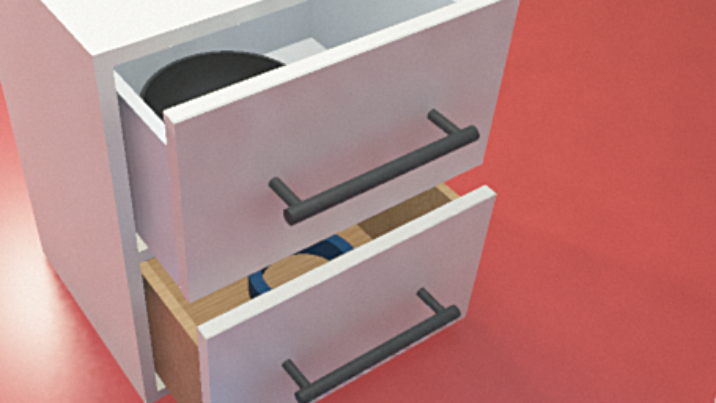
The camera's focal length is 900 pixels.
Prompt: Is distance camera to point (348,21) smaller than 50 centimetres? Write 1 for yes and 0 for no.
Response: 0

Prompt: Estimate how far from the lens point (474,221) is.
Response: roughly 68.0 centimetres

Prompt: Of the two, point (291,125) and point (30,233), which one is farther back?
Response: point (30,233)

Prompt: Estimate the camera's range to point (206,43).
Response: roughly 71.3 centimetres

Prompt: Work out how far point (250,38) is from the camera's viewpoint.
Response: roughly 74.0 centimetres

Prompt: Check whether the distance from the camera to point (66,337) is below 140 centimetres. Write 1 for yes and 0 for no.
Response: 1

